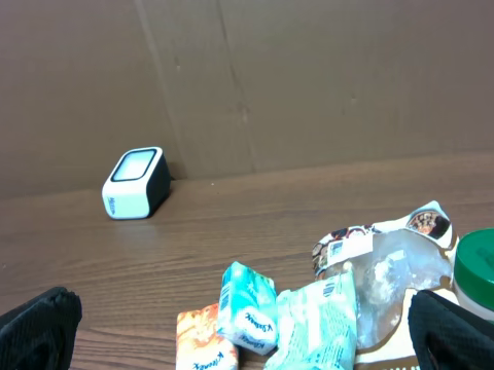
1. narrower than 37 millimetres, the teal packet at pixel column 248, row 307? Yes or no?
No
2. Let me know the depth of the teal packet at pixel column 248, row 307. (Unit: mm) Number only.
291
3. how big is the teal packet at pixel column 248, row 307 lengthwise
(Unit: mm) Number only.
73
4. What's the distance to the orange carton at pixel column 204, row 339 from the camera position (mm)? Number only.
285
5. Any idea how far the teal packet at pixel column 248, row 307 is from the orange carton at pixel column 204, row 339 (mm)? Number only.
46
